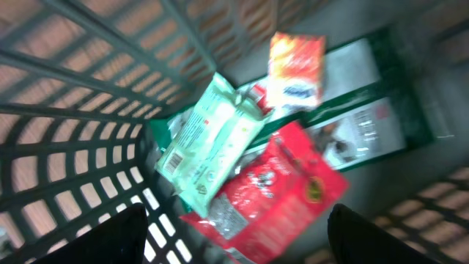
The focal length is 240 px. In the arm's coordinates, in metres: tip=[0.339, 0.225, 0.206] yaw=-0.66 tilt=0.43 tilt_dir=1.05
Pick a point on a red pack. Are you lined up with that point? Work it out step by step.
Red pack: at (287, 186)
Where the gripper would land: (245, 157)
Error right in the picture ≈ 0.044 m
Error up in the picture ≈ -0.026 m
Picture right, in the arm's axes = (cos(yaw), sin(yaw)) = (cos(-0.66), sin(-0.66)) = (0.790, -0.613)
Picture up, in the arm's axes = (-sin(yaw), cos(yaw)) = (0.613, 0.790)
Move = error right × picture right + error up × picture up = 0.044 × (0.790, -0.613) + (-0.026) × (0.613, 0.790) = (0.019, -0.048) m
Goal = tip + move = (0.339, 0.225) + (0.019, -0.048) = (0.358, 0.177) m
Distance to move = √(0.019² + (-0.048)²) = 0.052 m
Lined up (within 0.02 m)? 0.052 ≥ 0.02, so no
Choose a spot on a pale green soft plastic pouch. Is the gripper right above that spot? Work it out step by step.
Pale green soft plastic pouch: at (225, 123)
Where the gripper would land: (245, 157)
Error right in the picture ≈ -0.020 m
Error up in the picture ≈ 0.037 m
Picture right, in the arm's axes = (cos(yaw), sin(yaw)) = (cos(-0.66), sin(-0.66)) = (0.790, -0.613)
Picture up, in the arm's axes = (-sin(yaw), cos(yaw)) = (0.613, 0.790)
Move = error right × picture right + error up × picture up = -0.020 × (0.790, -0.613) + 0.037 × (0.613, 0.790) = (0.007, 0.041) m
Goal = tip + move = (0.339, 0.225) + (0.007, 0.041) = (0.346, 0.266) m
Distance to move = √(0.007² + 0.041²) = 0.042 m
Lined up (within 0.02 m)? 0.042 ≥ 0.02, so no
